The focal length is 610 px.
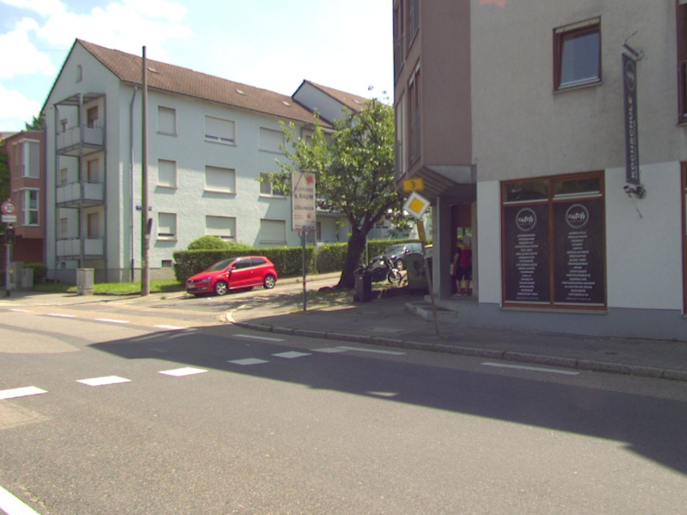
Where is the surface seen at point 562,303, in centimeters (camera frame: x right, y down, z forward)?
(428, 87, 1178)

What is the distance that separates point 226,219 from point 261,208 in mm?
2576

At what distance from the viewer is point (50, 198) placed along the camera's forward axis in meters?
36.8

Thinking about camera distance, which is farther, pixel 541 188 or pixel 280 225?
pixel 280 225

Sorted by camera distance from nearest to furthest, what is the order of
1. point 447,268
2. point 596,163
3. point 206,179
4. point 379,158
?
point 596,163 → point 447,268 → point 379,158 → point 206,179

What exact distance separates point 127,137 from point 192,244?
622cm

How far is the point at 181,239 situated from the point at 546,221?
25.2m

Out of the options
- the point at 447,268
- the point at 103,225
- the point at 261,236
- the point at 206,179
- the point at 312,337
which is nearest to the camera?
the point at 312,337

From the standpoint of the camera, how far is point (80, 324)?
50.7ft

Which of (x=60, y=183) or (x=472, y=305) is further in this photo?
(x=60, y=183)

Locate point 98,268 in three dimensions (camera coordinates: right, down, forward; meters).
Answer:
(-12.64, 0.53, 32.55)

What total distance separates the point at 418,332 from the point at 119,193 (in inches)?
916

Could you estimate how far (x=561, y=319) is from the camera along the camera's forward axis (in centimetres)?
1171

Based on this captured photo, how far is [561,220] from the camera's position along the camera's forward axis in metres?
11.8

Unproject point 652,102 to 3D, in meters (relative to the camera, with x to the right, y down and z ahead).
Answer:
(5.48, -2.68, 10.59)

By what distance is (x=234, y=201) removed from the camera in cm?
3620

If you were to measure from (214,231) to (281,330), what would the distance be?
22.5 m

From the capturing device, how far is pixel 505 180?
12609 millimetres

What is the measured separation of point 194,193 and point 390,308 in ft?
65.1

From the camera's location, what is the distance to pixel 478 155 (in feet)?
42.5

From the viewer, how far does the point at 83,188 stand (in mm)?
31344

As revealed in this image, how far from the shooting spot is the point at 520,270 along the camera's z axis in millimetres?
12372

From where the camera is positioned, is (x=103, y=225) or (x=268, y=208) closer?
(x=103, y=225)
